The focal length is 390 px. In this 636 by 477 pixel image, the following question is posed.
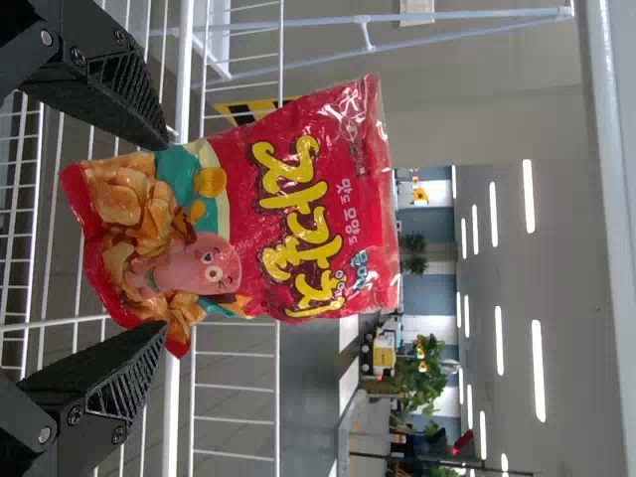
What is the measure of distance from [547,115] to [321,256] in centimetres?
151.1

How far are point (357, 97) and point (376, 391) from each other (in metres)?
8.24

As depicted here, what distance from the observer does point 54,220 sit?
0.43 metres

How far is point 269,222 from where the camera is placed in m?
0.24

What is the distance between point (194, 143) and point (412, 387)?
28.077 feet

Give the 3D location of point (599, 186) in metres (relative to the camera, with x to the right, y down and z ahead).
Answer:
(0.205, -0.035, 0.281)

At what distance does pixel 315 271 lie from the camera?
0.830 feet

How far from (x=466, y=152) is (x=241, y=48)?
1.11 m

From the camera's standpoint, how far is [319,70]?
1.45 meters

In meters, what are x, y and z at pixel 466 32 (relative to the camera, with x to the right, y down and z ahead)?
(0.454, -0.617, 1.179)

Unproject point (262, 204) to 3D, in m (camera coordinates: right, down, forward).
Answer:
(-0.033, -0.019, 0.237)

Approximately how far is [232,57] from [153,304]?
152.4 centimetres

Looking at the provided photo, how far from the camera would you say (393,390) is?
7.72 meters

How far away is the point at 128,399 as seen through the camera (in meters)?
0.14

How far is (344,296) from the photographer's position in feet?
0.88

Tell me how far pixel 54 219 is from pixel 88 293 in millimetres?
100

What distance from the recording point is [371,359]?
8.09 m

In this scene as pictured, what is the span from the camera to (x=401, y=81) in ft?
4.49
